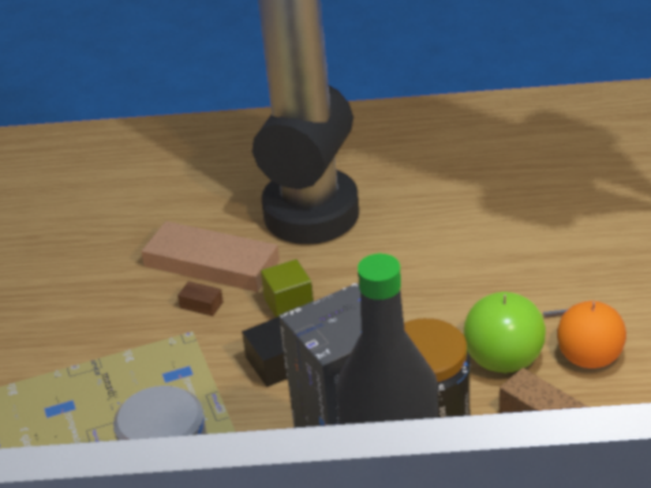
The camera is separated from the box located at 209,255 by five feet.
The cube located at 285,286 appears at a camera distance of four feet.
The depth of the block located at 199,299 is four feet.
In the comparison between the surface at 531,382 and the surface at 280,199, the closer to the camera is the surface at 531,382.
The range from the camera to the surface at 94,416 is four feet.
